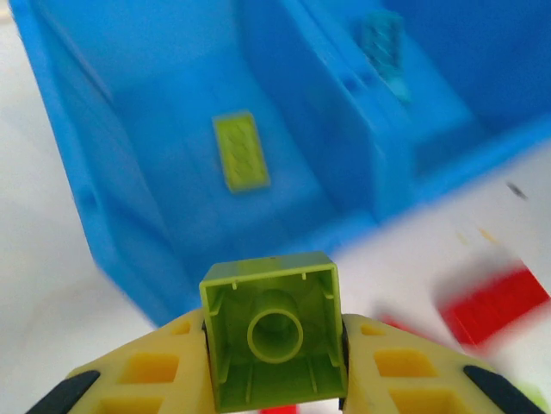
How far from the camera would you say the blue tray located at (86,189) is? (Unit: millimetres) No need to be exact. 156
Please determine how far apart the spot at pixel (485,295) and the blue tray located at (86,189) are. (Unit: millimetres) No need to be exact. 247
What is the direct line distance between the lime green brick located at (274,332) and the spot at pixel (243,127)? (Unit: millimetres) No need to be exact. 209
What is the distance between the spot at pixel (263,125) and the spot at pixel (343,88), measured point to point? (Unit: millimetres) No need to be exact. 126
The spot at pixel (317,90) is how far from the camera? (Unit: millimetres) No need to be exact. 197
Between the spot at pixel (263,125) and the lime green brick located at (274,332), which is at greater depth? spot at pixel (263,125)
The spot at pixel (432,288): more than 100 millimeters from the lens or not? (Y/N) Y.
Depth of the spot at pixel (343,88) from the viewer? (Unit: millimetres) No need to be exact. 172
